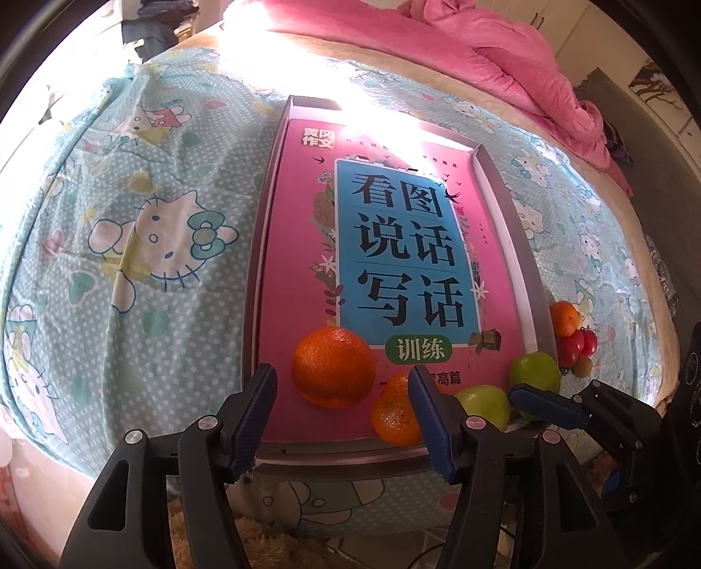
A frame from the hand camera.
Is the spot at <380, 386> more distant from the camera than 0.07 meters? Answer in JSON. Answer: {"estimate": true}
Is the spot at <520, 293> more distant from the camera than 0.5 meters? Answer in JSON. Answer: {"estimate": false}
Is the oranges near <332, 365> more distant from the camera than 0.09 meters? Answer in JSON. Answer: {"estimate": true}
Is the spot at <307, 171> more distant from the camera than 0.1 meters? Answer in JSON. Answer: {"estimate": true}
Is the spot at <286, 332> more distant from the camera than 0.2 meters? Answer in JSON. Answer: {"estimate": false}
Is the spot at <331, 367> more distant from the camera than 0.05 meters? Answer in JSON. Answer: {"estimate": true}
